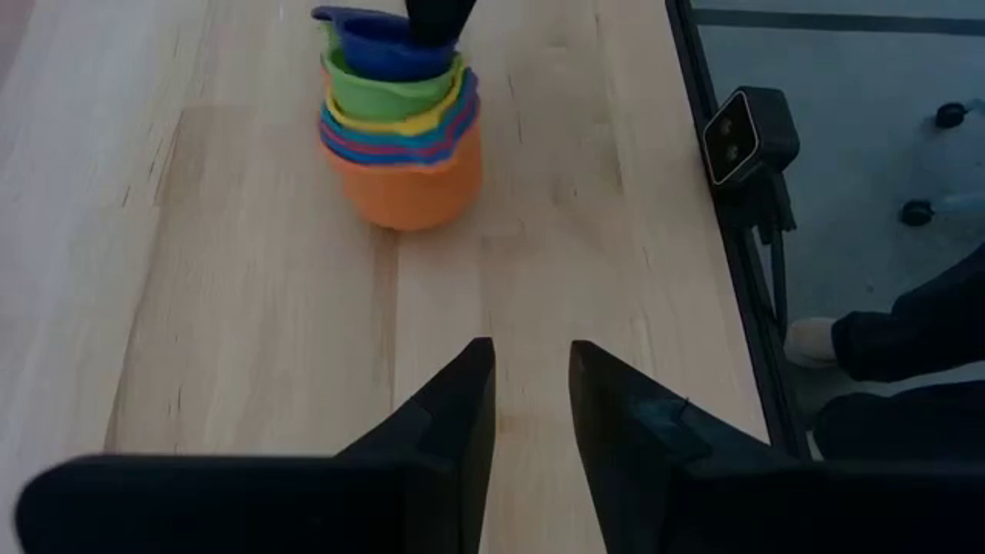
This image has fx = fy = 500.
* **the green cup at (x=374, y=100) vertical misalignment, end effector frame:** 56 millimeters up.
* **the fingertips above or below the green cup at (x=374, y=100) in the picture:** Below.
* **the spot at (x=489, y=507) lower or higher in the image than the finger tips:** Lower.
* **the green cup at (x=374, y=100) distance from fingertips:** 162 millimeters.
